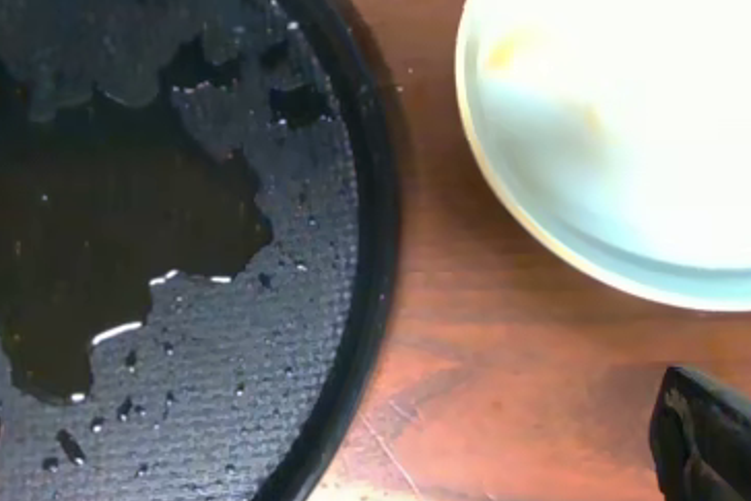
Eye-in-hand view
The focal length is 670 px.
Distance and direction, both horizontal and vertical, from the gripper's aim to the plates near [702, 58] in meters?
0.161 meters right, then 0.001 meters up
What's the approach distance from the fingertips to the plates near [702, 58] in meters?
0.203 meters
